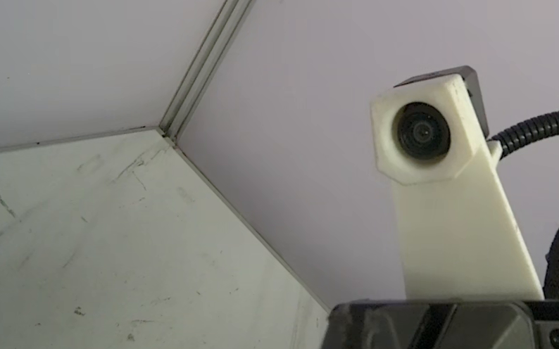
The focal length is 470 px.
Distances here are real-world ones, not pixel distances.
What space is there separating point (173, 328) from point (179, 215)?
0.172m

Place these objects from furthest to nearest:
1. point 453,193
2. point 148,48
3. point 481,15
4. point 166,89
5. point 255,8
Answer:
point 166,89
point 255,8
point 148,48
point 481,15
point 453,193

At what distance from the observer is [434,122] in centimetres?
16.4

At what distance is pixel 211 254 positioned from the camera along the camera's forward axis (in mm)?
703

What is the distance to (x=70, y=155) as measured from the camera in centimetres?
70.5

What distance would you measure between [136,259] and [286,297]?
207 mm

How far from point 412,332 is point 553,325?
1.91 inches

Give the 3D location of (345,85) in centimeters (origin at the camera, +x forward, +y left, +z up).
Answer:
(72.7, -10.4, 13.1)

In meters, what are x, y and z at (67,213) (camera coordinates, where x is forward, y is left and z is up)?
(0.633, 0.241, -0.034)

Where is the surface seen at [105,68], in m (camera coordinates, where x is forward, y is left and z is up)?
(0.706, 0.238, 0.145)

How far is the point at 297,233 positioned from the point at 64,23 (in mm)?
445

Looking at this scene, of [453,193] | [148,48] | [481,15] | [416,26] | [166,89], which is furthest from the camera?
[166,89]

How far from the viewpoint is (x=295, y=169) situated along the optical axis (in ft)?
2.627

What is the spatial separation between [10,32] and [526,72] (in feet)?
2.058

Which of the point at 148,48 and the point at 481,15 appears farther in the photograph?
the point at 148,48

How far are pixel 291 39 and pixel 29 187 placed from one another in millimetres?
394

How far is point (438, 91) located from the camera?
6.19 inches

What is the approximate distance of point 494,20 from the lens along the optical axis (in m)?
0.594

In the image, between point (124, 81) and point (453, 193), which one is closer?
point (453, 193)

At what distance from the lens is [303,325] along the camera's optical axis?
69.1cm

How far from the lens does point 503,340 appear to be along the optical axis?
0.438 ft

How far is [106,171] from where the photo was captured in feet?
2.360

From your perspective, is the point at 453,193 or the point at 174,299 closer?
the point at 453,193
